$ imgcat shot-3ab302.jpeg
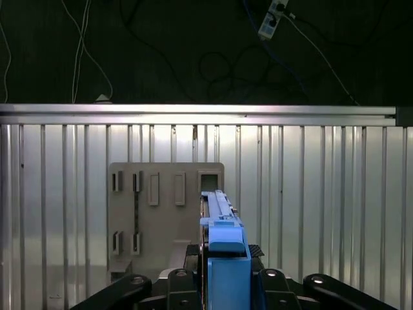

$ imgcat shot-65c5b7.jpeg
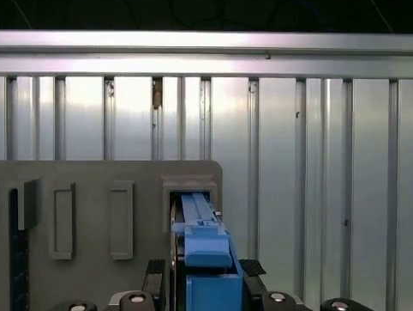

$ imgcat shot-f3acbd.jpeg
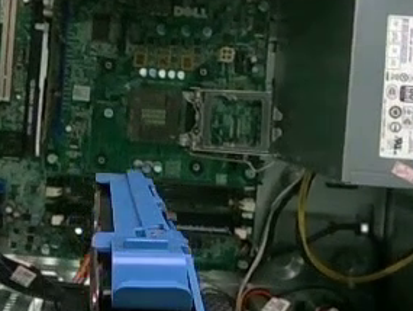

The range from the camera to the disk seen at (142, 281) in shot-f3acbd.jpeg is 5 inches.
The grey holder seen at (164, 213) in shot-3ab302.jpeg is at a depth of 18 inches.
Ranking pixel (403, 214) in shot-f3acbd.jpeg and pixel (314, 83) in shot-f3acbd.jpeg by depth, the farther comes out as pixel (403, 214) in shot-f3acbd.jpeg.
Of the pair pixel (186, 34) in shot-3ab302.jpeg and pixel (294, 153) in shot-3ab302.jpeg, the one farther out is pixel (186, 34) in shot-3ab302.jpeg.
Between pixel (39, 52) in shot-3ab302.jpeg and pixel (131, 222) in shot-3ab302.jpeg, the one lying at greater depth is pixel (39, 52) in shot-3ab302.jpeg.
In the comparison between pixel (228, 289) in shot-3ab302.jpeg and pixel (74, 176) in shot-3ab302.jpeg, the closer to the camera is pixel (228, 289) in shot-3ab302.jpeg.
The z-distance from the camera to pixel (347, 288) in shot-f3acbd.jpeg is 19 inches.
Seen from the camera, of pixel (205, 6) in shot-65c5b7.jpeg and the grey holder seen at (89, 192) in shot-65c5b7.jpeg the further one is pixel (205, 6) in shot-65c5b7.jpeg.
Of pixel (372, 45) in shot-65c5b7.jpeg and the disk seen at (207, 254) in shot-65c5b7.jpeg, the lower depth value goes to the disk seen at (207, 254) in shot-65c5b7.jpeg.
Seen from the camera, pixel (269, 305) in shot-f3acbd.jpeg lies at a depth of 16 inches.
